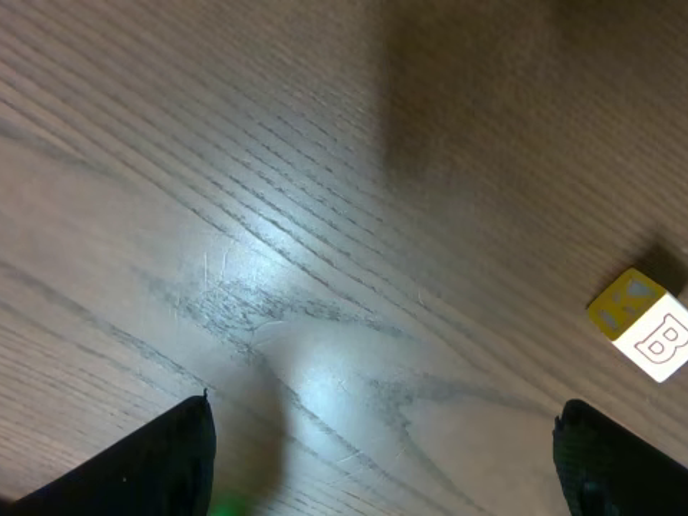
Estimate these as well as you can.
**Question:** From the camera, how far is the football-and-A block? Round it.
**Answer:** 18 centimeters.

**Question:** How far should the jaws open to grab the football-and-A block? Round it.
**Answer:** 3 centimeters.

